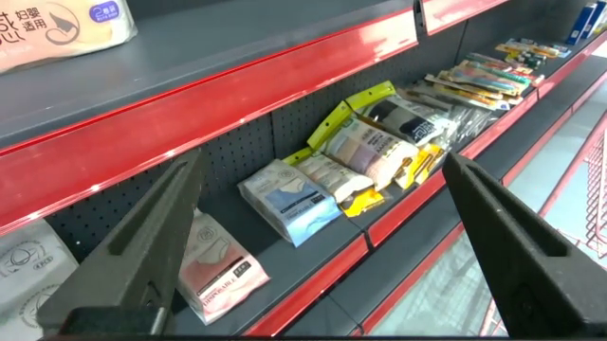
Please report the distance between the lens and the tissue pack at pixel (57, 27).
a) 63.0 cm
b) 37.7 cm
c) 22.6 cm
c) 22.6 cm
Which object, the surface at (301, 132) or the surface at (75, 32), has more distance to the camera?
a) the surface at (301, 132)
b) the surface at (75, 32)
a) the surface at (301, 132)
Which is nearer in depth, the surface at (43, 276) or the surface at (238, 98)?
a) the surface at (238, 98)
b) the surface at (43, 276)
a) the surface at (238, 98)
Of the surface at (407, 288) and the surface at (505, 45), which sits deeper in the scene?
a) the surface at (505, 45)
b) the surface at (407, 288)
a) the surface at (505, 45)
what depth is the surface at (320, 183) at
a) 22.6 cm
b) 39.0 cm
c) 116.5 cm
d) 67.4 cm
d) 67.4 cm
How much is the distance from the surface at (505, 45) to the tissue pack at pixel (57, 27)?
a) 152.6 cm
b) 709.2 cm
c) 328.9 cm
a) 152.6 cm
